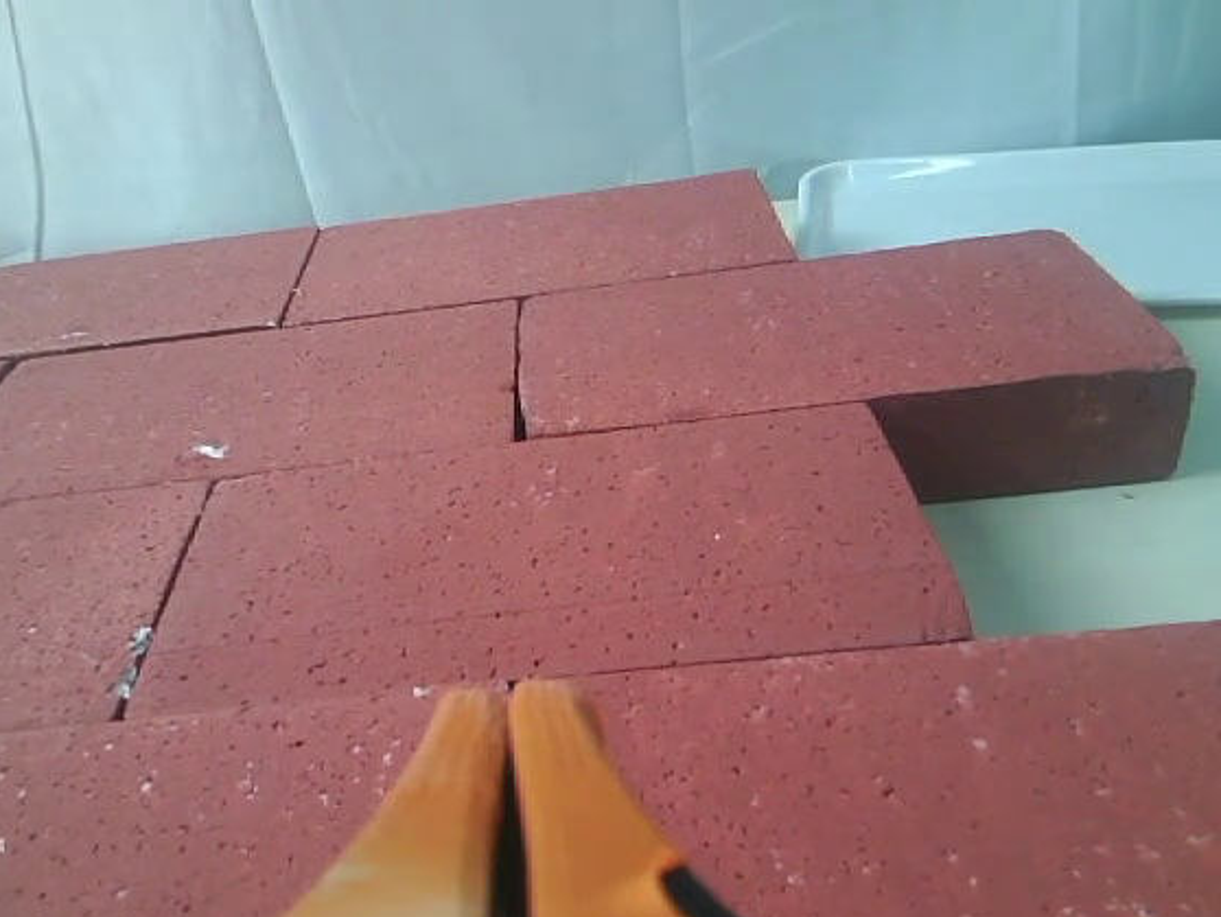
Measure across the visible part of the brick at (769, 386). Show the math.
True size ≈ 23.2 cm
Edge pixels: (523, 410), (1178, 348)
Size in pixels = sqrt((1178 - 523)^2 + (410 - 348)^2) = 658 px
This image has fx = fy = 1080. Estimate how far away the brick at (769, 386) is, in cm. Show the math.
Depth = focal length * true size / size in pixels = 1080 * 23.2 / 658 = 38.1 cm
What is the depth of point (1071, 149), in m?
0.634
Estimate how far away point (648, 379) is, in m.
0.415
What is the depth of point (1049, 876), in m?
0.229
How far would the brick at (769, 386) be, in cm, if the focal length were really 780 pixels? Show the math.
Depth = focal length * true size / size in pixels = 780 * 23.2 / 658 = 27.5 cm
